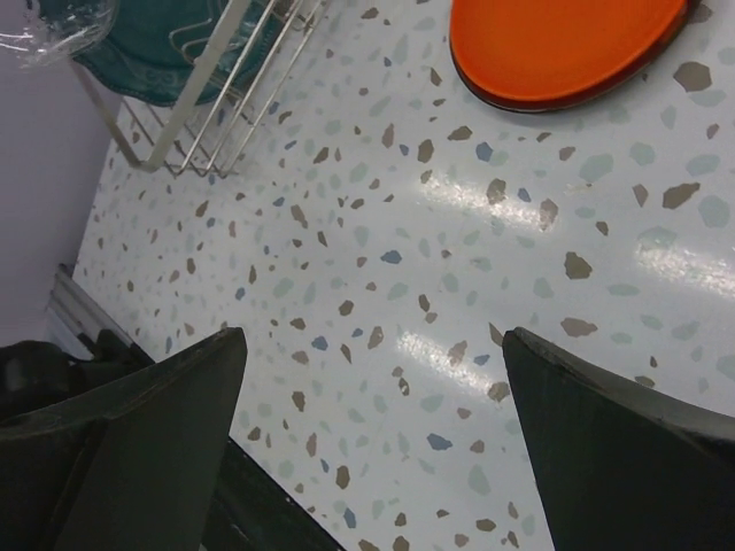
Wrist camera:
[INFO] gap fingertips the orange plate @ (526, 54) (centimeters): 26
